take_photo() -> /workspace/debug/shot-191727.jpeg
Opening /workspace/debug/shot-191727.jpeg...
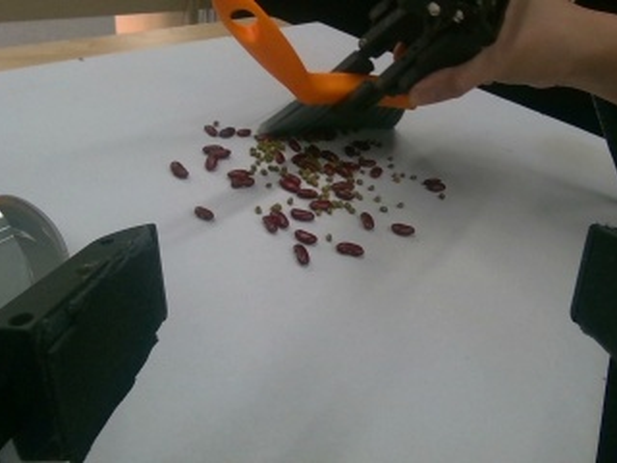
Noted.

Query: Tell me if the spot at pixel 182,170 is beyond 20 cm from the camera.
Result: yes
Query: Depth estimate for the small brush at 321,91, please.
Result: 31.0 cm
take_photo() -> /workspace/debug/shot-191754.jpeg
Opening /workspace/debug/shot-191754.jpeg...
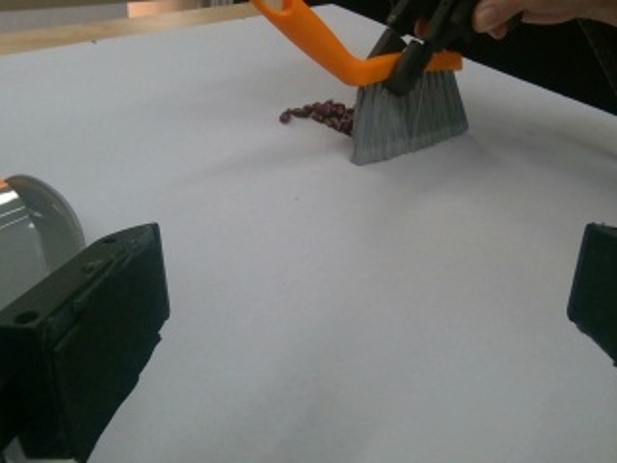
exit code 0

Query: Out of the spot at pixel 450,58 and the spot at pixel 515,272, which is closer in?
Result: the spot at pixel 515,272
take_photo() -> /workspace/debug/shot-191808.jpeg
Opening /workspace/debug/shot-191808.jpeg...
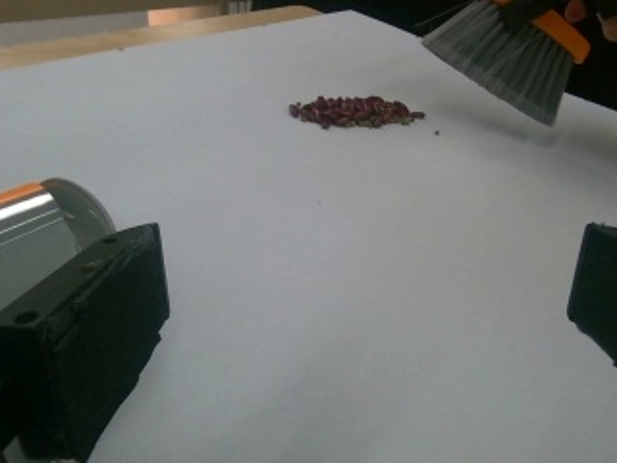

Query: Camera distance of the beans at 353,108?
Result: 38.6 cm
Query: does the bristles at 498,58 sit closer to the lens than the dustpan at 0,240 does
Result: no
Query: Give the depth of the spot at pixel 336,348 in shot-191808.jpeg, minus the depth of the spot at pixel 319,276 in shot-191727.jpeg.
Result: -5.0 cm
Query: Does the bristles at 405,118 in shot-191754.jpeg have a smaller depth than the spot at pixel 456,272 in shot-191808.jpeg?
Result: no
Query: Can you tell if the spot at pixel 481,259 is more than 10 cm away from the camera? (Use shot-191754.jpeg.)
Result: yes
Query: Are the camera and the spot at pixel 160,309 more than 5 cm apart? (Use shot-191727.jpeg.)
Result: yes
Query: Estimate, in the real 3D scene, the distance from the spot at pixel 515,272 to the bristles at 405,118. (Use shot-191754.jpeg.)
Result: 15.6 cm
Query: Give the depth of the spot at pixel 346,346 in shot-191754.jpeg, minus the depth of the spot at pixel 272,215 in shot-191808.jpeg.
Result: -6.6 cm
